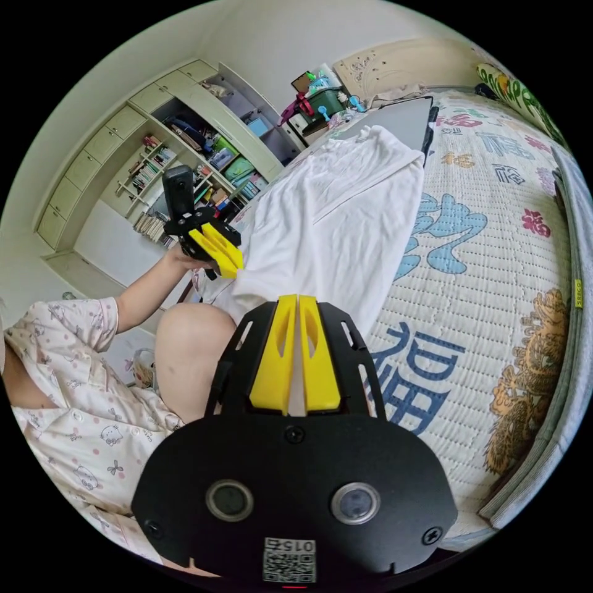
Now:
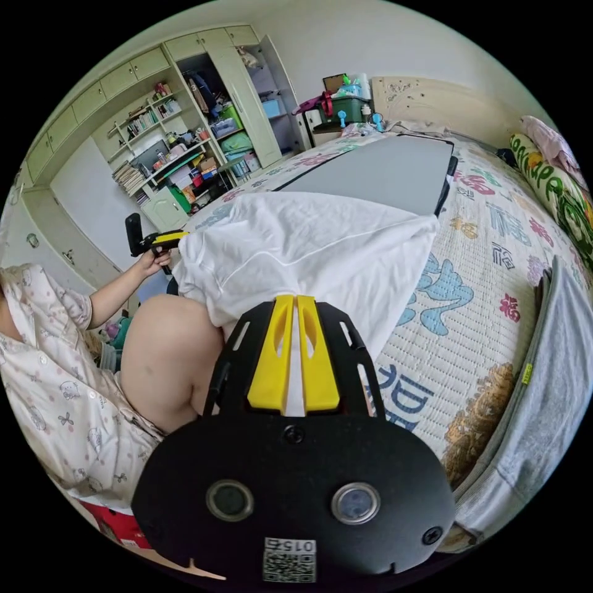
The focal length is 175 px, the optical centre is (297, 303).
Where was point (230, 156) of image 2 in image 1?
[236, 182]
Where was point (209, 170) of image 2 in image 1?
[222, 200]
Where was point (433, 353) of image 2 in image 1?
[452, 296]
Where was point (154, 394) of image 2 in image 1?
[179, 392]
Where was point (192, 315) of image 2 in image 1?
[203, 315]
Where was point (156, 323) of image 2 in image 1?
[172, 326]
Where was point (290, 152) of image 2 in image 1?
[290, 161]
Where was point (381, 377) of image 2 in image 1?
[391, 338]
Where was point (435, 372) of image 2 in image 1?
[460, 320]
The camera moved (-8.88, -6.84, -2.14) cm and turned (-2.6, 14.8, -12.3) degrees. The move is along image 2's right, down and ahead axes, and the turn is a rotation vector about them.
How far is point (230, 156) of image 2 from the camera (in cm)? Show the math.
In image 1: (236, 182)
Lens distortion: too large to triangulate
Depth by eye ≈ 260.3 cm
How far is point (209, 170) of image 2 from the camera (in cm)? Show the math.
In image 1: (222, 200)
Lens distortion: too large to triangulate
Depth by eye ≈ 254.3 cm
